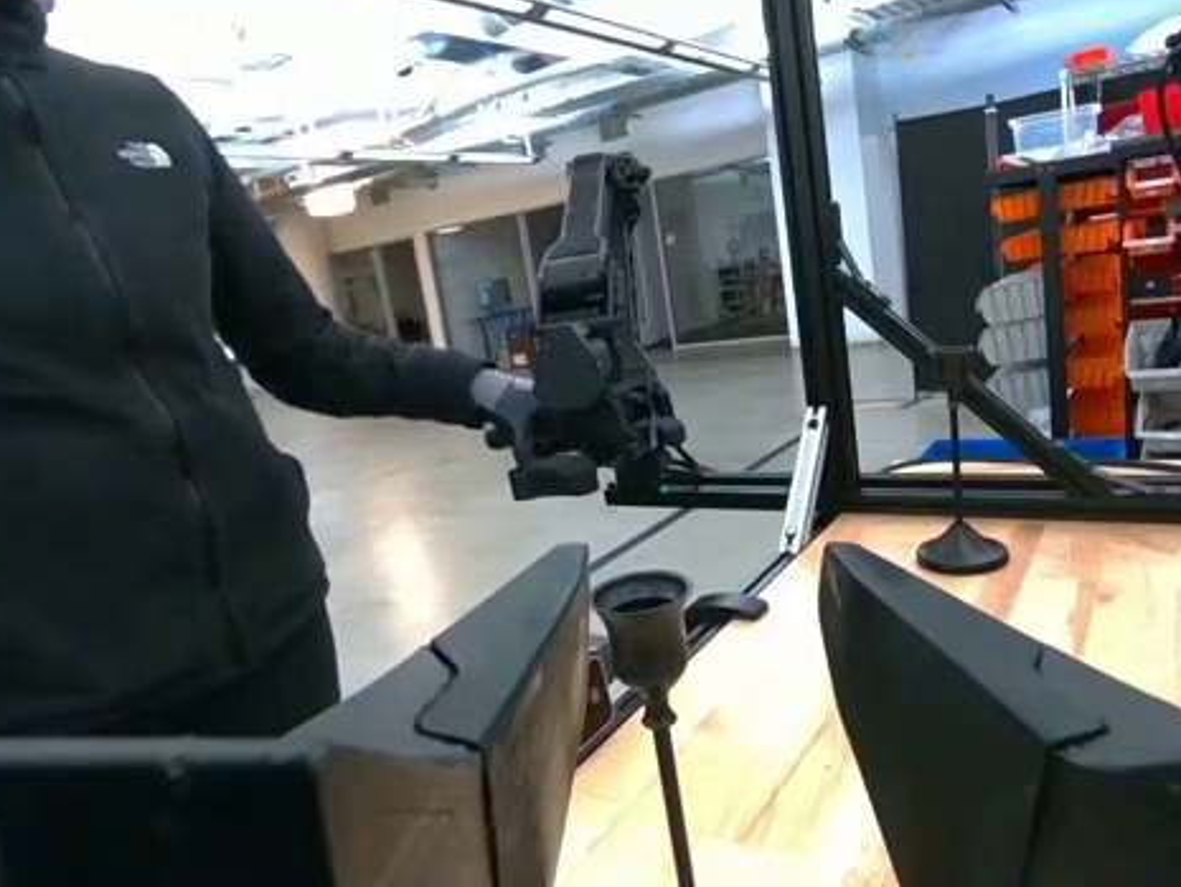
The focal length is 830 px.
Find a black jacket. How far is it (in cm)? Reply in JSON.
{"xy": [77, 568], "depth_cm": 46.6}
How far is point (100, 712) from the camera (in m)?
0.471
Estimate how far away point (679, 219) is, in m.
5.008
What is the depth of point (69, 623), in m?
0.463
